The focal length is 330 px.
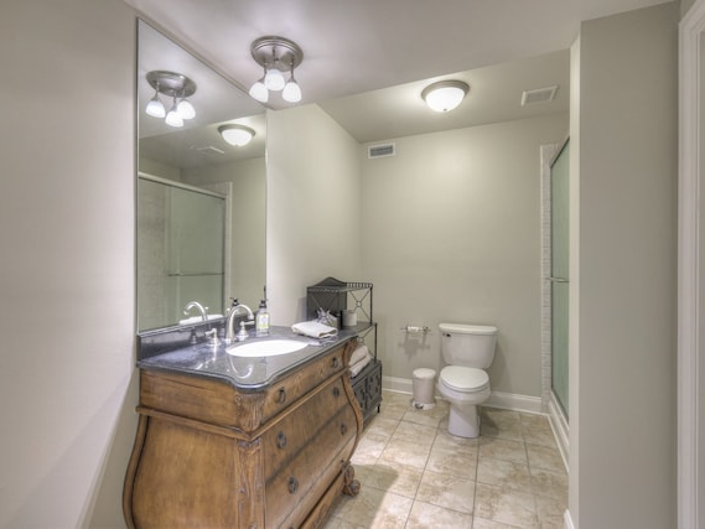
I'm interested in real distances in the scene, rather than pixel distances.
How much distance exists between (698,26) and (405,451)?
2557mm

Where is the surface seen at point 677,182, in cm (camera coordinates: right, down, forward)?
(126, -32, 132)

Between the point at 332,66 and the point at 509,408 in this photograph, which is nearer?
the point at 332,66

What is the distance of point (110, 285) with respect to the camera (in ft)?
3.97

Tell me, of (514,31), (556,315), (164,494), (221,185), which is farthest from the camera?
(556,315)

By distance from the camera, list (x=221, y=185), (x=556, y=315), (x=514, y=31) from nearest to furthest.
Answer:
(x=514, y=31) < (x=221, y=185) < (x=556, y=315)

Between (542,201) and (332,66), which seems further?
(542,201)

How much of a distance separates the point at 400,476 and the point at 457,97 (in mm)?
2537

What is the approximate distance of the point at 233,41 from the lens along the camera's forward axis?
1464mm

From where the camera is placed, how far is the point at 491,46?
1.54 metres

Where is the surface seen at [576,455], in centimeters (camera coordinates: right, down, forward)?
(98, 83, 146)

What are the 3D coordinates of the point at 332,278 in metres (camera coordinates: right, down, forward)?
(-0.17, 0.12, 2.83)

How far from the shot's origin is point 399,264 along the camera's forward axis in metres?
3.33

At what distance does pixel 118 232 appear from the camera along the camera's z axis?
48.7 inches

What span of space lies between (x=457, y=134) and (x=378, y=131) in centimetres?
74

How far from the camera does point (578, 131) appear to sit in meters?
1.45

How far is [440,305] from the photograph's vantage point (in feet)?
10.4

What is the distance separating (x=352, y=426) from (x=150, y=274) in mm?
1276

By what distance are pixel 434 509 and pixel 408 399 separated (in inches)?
55.6

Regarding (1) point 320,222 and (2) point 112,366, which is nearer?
(2) point 112,366

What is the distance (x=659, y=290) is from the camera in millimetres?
1340

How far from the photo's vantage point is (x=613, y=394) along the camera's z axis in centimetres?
138

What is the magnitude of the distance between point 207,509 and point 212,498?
1.8 inches
